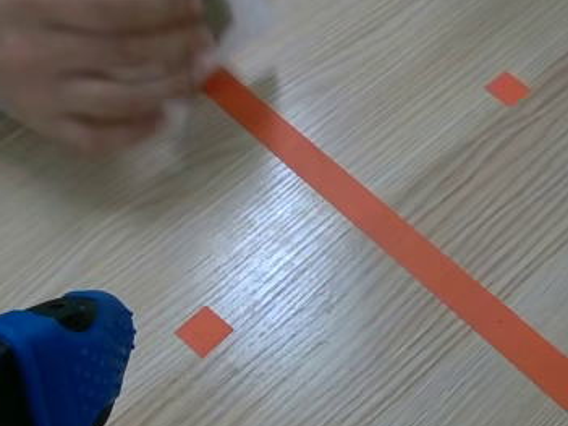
The distance between the camera and the spot at x=228, y=153 comes out to 35.2 centimetres.
From the lens, the spot at x=123, y=128 is about 32.8 centimetres away.
A string stretched from the spot at x=123, y=128 to the spot at x=460, y=391 would measure 20.6 centimetres.
The z-distance from the camera to the spot at x=182, y=357 is 29.0 centimetres.
Of the spot at x=18, y=324 and the spot at x=97, y=216, the one farther from the camera is the spot at x=97, y=216.
